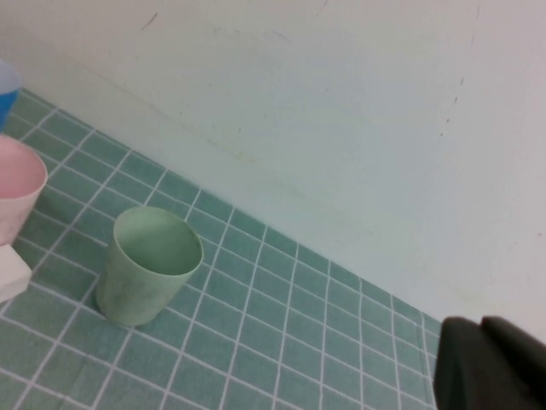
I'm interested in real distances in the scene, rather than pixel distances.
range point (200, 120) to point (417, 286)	37 cm
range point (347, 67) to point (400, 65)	6 cm
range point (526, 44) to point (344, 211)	28 cm
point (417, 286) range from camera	72 cm
